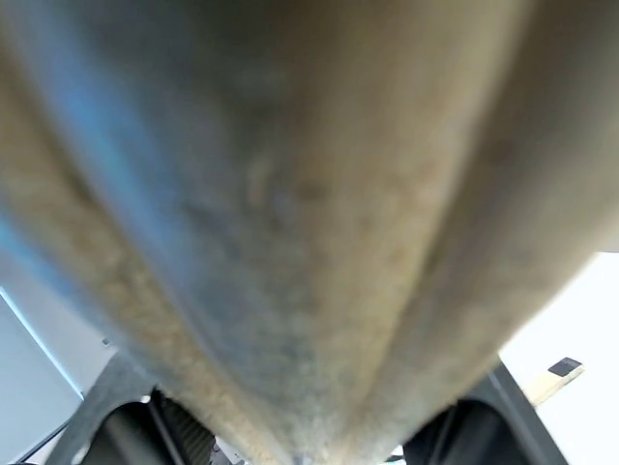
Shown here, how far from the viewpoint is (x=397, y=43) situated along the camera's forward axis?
0.145 feet

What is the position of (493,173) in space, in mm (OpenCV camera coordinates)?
(30, -13, 48)

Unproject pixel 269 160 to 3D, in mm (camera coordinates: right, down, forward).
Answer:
(-6, -15, 48)

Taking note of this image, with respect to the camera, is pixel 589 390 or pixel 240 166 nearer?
pixel 240 166

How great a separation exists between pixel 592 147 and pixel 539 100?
0.040ft

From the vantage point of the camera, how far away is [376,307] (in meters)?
0.052

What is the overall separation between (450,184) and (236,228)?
37 millimetres

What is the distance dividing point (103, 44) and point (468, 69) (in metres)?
0.061

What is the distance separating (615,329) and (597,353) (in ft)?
0.148

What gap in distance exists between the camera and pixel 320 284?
0.167 feet

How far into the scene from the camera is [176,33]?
0.048 metres

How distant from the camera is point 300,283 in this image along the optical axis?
5.1 centimetres

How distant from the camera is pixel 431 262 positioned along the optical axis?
0.051 meters

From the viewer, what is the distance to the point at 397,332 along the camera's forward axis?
0.177ft

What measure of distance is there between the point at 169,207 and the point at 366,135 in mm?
35

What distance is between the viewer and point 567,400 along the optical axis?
353 millimetres

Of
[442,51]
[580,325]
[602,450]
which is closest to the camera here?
[442,51]

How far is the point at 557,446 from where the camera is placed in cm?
4.7

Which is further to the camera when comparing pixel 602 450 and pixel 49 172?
pixel 602 450

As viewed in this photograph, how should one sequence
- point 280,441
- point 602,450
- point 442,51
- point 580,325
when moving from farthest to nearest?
1. point 580,325
2. point 602,450
3. point 280,441
4. point 442,51

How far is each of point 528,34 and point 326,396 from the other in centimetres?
7.1

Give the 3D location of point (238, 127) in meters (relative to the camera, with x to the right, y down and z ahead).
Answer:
(-0.011, -0.020, 0.048)

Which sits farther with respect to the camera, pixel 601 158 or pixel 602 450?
pixel 602 450
